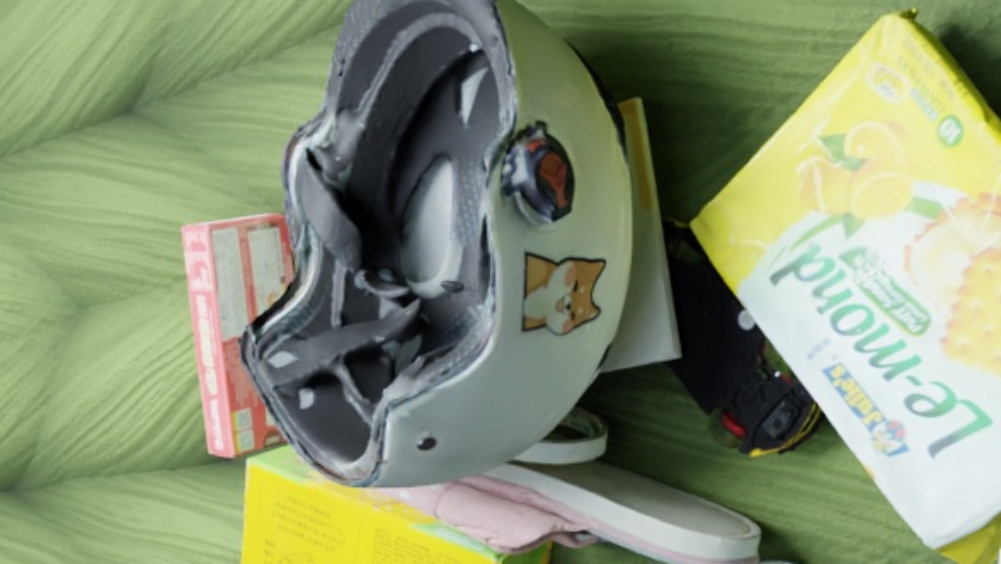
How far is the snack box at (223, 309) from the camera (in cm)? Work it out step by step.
Edges: (232, 218), (260, 451)
True span ≈ 15.6 cm
Apparent span = √((260 − 232)² + (451 − 218)²) = 235 px
Focal length ≈ 1560 px
Depth = focal length × true span ÷ apparent span = 1560 × 15.6 ÷ 235 = 103.6 cm
